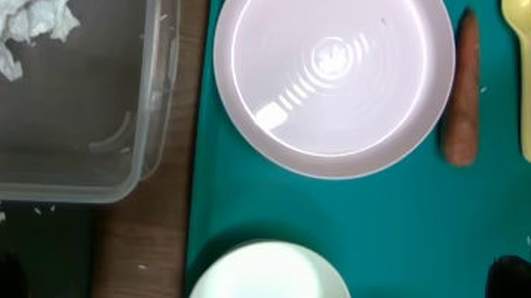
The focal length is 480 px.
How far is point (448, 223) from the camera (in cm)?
39.6
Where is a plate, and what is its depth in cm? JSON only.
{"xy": [334, 54], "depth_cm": 38.1}
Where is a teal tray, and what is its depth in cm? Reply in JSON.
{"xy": [433, 251], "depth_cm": 39.5}
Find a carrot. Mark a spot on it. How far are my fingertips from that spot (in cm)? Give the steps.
Where the fingertips would meet: at (252, 273), depth ≈ 9.5 cm
Carrot: at (463, 89), depth ≈ 37.7 cm
Forward = object depth - fingertip depth = 37.7 - 9.5 = 28.2 cm
Right of the fingertips ≈ 16.2 cm
Down from the fingertips ≈ -4.4 cm
Straight-line distance = √(forward² + right² + down²) = √(28.2² + 16.2² + (-4.4)²) = 32.8 cm
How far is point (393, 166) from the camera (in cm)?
38.9
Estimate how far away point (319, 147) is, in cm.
38.2
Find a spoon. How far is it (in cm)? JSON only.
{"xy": [530, 58], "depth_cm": 39.1}
